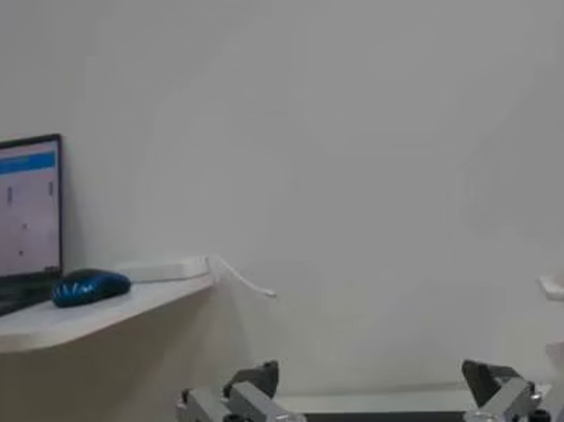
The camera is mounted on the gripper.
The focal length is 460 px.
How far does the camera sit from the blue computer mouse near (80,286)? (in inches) 19.4 inches
